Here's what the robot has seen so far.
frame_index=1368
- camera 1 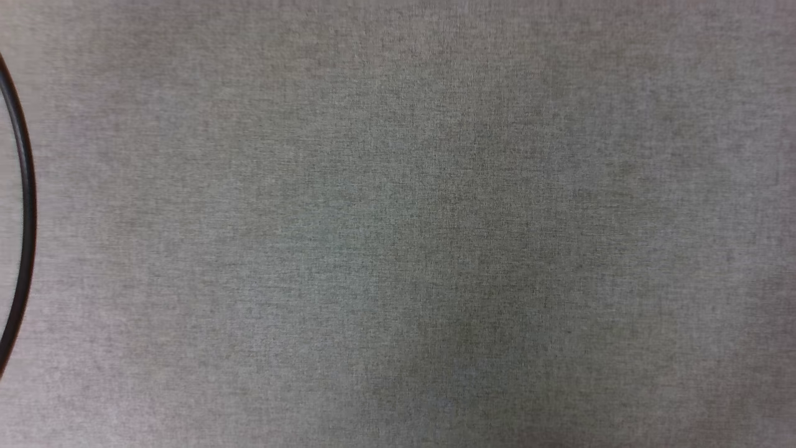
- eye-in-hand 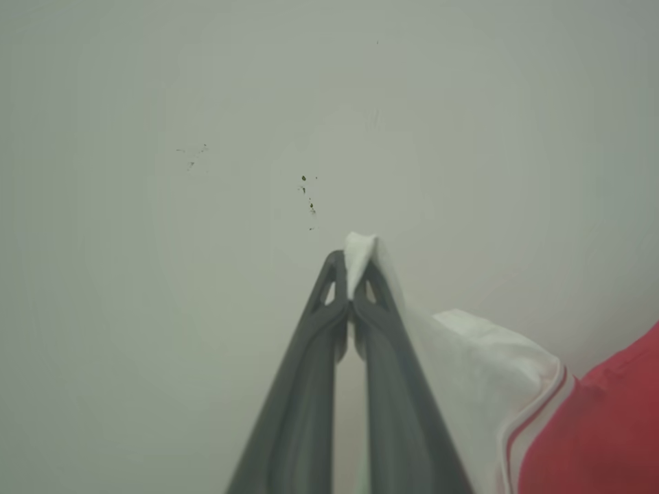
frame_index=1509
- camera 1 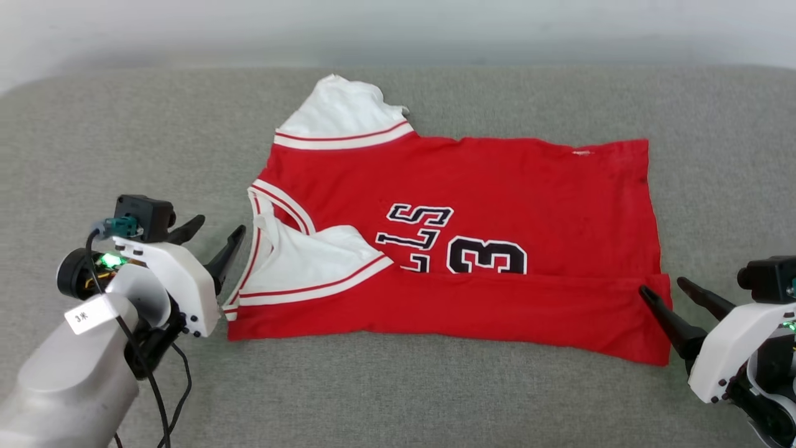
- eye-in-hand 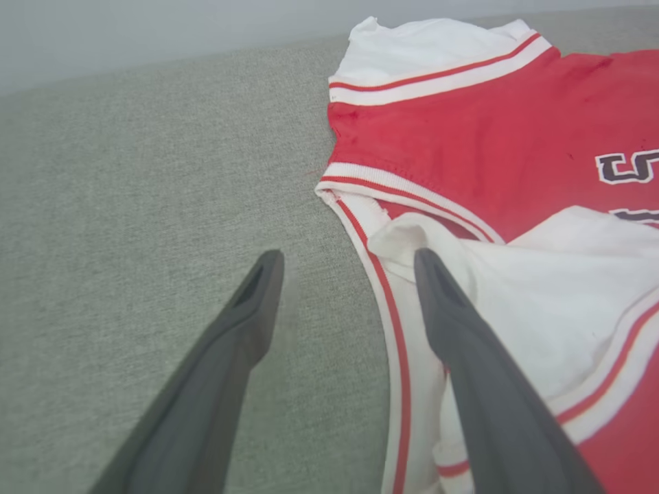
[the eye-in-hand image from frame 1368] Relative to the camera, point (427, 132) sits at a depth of 43.6 cm.
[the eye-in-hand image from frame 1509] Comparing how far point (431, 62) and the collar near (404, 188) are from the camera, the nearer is the collar near (404, 188).
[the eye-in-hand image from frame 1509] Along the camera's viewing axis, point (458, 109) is 20.7 cm out.
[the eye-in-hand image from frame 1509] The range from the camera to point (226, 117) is 22.7 cm.
